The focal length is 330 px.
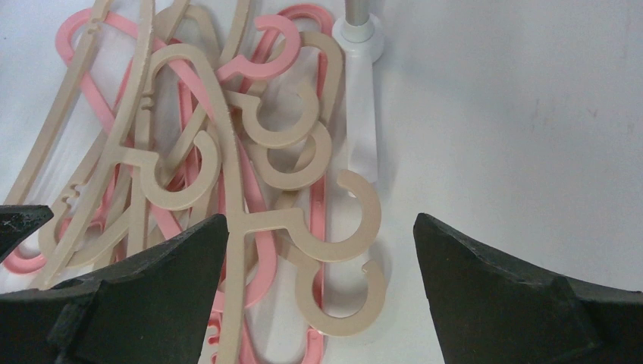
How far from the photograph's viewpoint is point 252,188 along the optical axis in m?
0.302

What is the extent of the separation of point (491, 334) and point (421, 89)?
0.310 m

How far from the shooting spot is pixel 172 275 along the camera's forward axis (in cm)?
9.4

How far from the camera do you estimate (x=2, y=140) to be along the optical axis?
0.385 meters

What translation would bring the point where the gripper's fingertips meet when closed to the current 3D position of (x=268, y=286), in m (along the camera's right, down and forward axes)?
(-0.045, 0.070, 0.123)

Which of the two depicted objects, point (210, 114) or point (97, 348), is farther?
point (210, 114)

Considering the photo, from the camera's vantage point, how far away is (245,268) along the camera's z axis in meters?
0.275

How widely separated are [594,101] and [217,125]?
37.9 cm

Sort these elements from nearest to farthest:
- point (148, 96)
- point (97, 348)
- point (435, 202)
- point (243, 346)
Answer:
point (97, 348) < point (243, 346) < point (435, 202) < point (148, 96)

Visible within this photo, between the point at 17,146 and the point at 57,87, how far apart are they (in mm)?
84

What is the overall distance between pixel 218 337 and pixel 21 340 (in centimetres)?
25.2

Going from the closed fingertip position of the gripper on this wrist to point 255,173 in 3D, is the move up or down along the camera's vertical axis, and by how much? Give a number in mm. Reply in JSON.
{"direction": "up", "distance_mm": 25}

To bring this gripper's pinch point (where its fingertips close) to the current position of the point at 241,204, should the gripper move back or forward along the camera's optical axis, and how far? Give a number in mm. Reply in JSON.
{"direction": "forward", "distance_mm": 136}

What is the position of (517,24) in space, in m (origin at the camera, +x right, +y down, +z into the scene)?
(0.218, -0.178, 0.365)

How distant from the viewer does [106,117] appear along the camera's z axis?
352mm

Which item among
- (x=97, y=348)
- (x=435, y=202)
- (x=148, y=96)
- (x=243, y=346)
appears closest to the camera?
(x=97, y=348)

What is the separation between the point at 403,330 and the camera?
0.284 meters

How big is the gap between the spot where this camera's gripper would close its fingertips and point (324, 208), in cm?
16.5

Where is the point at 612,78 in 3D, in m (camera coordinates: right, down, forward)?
(0.298, -0.107, 0.335)

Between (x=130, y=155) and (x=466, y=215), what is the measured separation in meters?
0.332

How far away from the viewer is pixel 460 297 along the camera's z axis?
100 millimetres

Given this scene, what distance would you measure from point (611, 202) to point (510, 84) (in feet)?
0.481

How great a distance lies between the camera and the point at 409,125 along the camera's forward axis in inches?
13.41

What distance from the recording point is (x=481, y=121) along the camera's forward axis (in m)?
0.334

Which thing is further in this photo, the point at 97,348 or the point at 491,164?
the point at 491,164

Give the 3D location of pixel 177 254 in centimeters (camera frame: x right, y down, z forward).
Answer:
(-4.4, 2.2, 9.7)

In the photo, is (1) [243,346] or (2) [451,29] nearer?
(1) [243,346]
